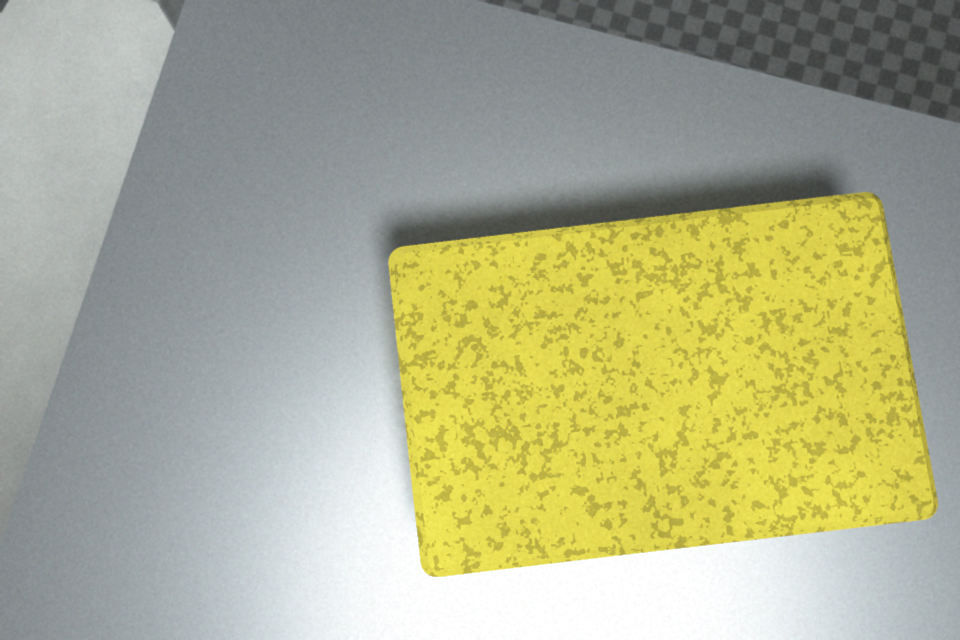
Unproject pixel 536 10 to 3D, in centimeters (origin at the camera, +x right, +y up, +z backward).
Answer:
(9.7, 53.0, -149.1)

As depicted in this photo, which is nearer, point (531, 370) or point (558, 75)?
point (531, 370)

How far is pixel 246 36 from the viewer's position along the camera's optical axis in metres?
0.23

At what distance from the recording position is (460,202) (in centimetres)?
22.6

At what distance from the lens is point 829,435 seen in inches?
7.18

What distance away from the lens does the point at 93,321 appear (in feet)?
0.73

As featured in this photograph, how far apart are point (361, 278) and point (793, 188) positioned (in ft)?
0.37

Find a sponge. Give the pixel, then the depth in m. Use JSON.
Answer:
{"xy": [657, 385], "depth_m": 0.184}

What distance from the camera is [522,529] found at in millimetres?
181

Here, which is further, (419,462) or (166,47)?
(166,47)

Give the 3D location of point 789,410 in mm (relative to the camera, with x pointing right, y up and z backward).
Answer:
(65, -19, -183)

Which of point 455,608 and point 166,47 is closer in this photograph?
point 455,608

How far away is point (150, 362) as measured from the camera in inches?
8.71

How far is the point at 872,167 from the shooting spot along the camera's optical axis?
0.740 ft

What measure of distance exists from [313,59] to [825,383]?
0.15 metres

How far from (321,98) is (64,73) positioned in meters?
0.65

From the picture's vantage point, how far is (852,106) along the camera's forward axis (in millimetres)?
228

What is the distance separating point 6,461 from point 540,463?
684mm
